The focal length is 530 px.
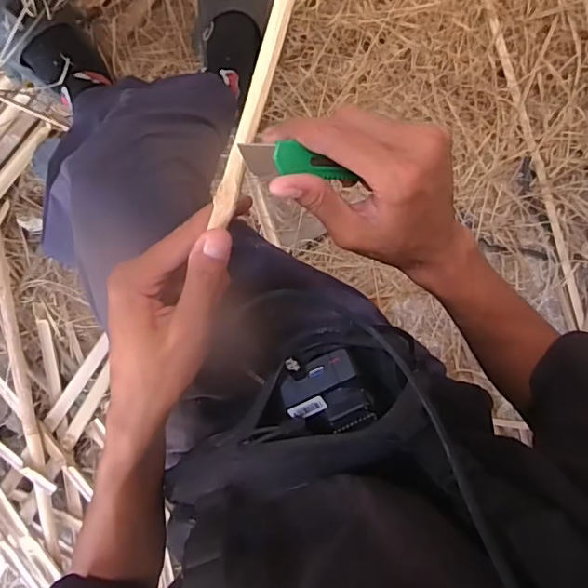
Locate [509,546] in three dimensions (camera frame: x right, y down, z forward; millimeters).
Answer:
(105, 123, 257)

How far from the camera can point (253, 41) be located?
31.21 inches

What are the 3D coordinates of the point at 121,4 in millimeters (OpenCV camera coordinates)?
(-282, -474, 860)

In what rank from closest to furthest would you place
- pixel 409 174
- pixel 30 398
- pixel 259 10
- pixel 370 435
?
pixel 409 174 < pixel 370 435 < pixel 259 10 < pixel 30 398

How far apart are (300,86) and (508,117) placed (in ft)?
1.194

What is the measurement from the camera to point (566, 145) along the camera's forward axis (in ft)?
3.018

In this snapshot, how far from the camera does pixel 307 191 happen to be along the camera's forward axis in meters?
0.305

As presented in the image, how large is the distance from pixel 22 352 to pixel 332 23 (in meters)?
0.784

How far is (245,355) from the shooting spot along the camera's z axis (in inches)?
20.35

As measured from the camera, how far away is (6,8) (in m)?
0.746

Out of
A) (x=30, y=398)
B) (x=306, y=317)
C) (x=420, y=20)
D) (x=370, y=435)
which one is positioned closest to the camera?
(x=370, y=435)

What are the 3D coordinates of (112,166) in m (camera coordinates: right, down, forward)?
(-0.144, -0.101, 0.416)

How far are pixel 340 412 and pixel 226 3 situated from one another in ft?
2.060

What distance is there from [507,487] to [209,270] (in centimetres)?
22.4

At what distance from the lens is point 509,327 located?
423 mm

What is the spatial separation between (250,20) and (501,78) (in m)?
0.439

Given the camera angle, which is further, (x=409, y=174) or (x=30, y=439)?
(x=30, y=439)

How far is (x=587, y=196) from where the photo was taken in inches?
37.07

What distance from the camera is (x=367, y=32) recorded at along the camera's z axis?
879 millimetres

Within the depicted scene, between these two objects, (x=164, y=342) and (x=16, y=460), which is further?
(x=16, y=460)

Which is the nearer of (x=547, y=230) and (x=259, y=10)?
(x=259, y=10)

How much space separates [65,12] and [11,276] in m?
0.458

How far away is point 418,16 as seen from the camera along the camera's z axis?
0.858 m
